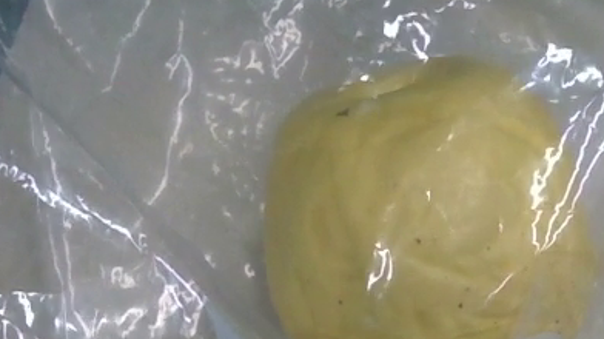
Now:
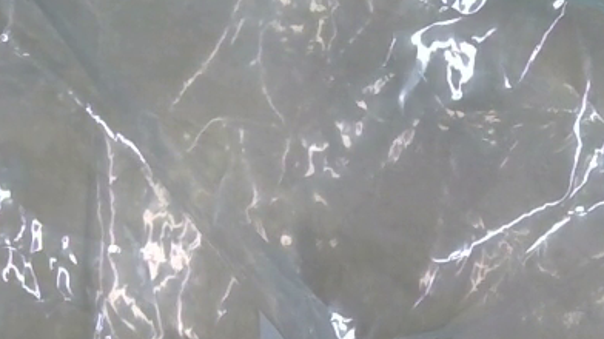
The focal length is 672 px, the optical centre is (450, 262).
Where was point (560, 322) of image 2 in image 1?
out of view
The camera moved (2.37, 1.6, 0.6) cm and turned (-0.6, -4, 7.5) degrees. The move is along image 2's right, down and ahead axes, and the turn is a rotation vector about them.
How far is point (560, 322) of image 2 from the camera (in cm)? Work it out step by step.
Match in image 1: out of view, so can't triangulate
Estimated depth ≈ 18.0 cm
